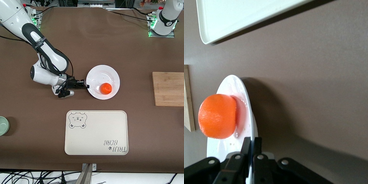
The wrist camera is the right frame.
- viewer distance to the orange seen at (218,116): 0.209 m
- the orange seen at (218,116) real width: 0.056 m
